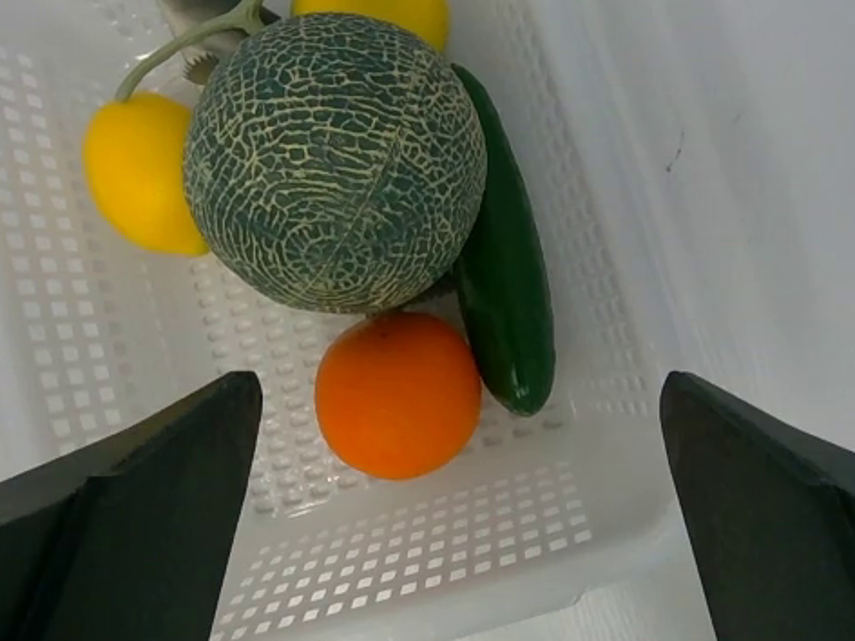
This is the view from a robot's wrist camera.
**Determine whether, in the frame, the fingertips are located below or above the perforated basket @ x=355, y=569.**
Above

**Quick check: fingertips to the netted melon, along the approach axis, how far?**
11.1 centimetres

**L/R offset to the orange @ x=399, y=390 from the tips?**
Left 2.5 centimetres

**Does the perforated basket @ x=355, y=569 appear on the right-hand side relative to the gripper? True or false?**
False

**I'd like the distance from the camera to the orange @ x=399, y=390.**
29.6 centimetres

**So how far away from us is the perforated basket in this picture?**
30.5 centimetres

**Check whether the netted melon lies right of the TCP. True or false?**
False

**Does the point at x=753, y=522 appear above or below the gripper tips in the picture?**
Below

